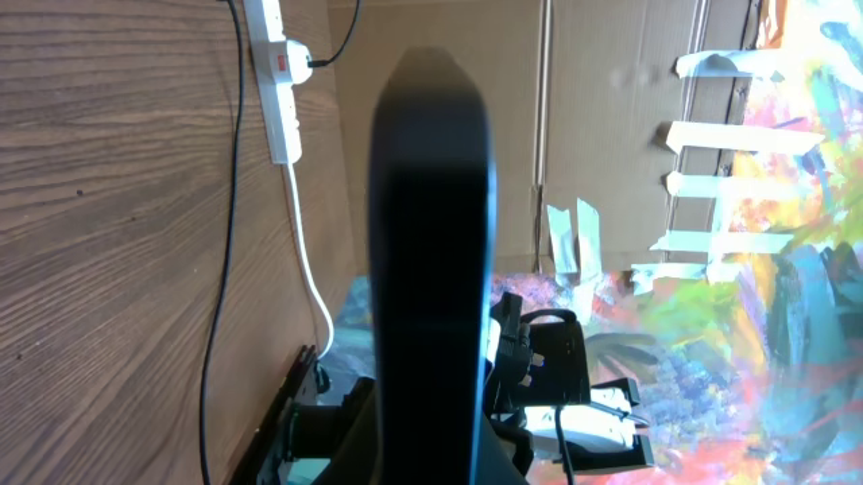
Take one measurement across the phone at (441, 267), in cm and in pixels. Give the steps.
Actual size ≈ 1.4 cm
Edges: (370, 267), (490, 267)
Apparent size = 490 - 370 = 120 px
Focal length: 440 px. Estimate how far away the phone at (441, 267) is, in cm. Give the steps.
Depth = focal length · actual size / apparent size = 440 · 1.4 / 120 = 5.1 cm
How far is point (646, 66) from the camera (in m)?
0.900
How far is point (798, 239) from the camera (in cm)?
103.4
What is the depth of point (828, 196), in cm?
99.4
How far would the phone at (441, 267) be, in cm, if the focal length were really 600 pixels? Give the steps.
Depth = focal length · actual size / apparent size = 600 · 1.4 / 120 = 7.0 cm
